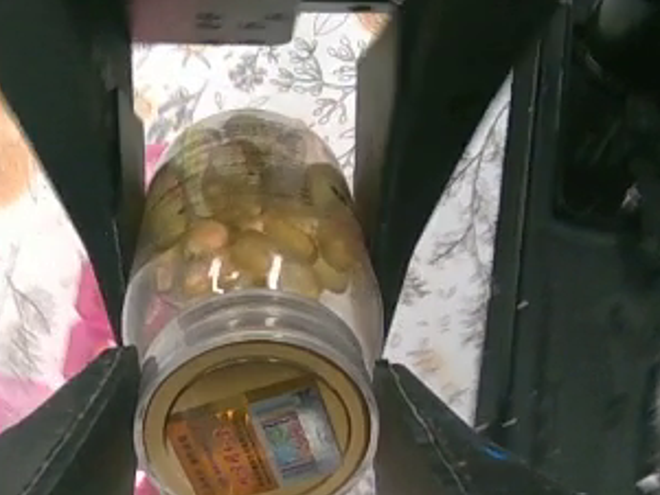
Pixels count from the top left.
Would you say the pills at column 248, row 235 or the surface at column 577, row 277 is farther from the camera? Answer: The surface at column 577, row 277, I'd say.
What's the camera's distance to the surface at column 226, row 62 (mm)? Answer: Looks like 427 millimetres.
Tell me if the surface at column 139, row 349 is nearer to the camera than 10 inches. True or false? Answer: True.
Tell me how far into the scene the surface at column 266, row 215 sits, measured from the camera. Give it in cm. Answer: Somewhere near 16.3 centimetres.
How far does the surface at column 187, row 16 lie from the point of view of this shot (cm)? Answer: Roughly 18.4 centimetres.
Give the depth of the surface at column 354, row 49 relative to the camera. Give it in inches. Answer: It's about 17.2 inches away.
